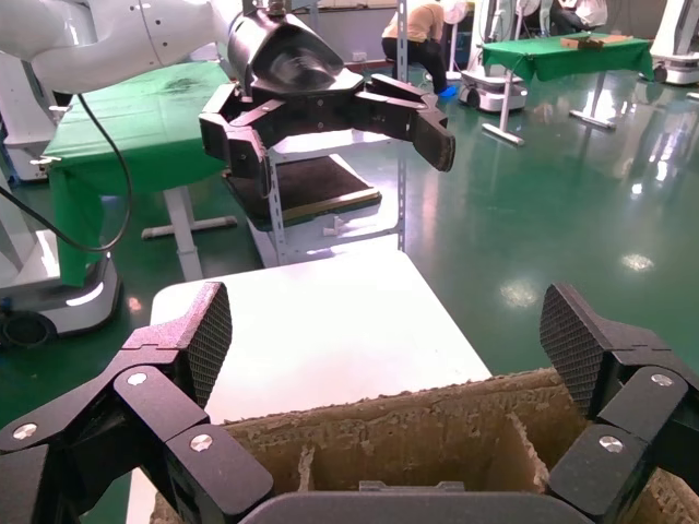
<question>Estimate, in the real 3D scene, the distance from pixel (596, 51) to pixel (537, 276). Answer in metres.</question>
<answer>2.13</answer>
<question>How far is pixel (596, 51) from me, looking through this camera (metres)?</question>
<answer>3.39</answer>
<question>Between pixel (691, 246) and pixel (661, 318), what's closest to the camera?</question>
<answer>pixel (661, 318)</answer>
